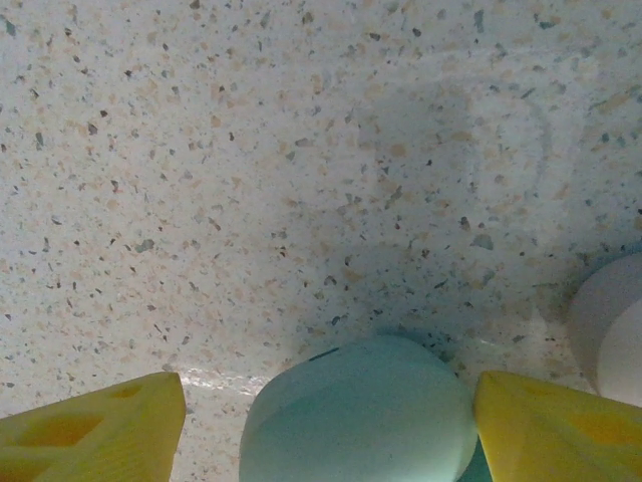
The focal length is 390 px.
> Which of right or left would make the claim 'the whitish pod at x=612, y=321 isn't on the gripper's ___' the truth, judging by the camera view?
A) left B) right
A
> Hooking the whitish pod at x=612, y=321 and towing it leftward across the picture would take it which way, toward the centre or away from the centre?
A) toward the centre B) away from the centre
A
